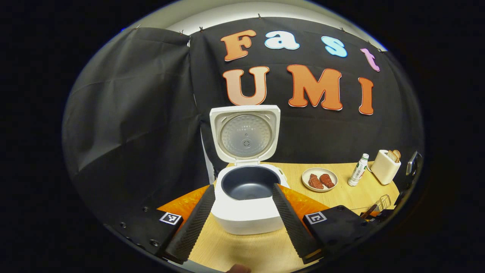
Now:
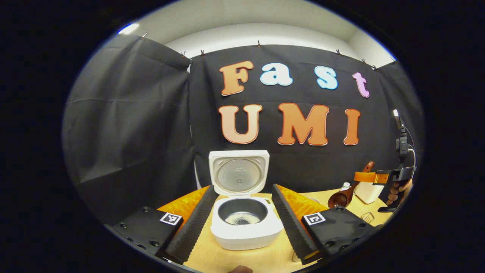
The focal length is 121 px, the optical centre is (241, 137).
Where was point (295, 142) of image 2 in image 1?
[308, 104]
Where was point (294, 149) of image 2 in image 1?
[307, 112]
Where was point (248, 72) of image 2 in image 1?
[251, 39]
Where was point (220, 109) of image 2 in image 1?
[224, 74]
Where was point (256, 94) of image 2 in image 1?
[262, 58]
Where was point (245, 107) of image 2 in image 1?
[251, 70]
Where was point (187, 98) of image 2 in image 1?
[189, 68]
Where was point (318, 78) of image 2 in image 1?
[326, 45]
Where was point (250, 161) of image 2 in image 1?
[258, 117]
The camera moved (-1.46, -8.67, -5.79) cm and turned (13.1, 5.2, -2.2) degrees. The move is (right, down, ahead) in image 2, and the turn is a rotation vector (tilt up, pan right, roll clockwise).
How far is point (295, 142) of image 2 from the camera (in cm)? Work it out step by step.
Same point in image 1: (308, 104)
Lens distortion: too large to triangulate
Depth by eye ≈ 74.1 cm
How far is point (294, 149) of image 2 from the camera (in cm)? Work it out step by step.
Same point in image 1: (307, 112)
Lens distortion: too large to triangulate
Depth by eye ≈ 74.7 cm
